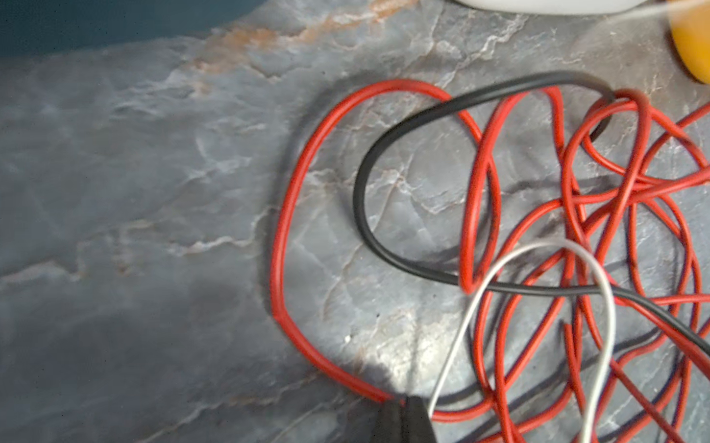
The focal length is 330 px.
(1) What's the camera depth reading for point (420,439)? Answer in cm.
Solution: Looks like 7.2 centimeters.
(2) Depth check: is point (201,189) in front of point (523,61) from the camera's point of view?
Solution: Yes.
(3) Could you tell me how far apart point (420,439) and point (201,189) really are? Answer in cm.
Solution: ~7.6 centimeters
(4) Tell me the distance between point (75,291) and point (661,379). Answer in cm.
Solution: Close to 23.2 centimeters.
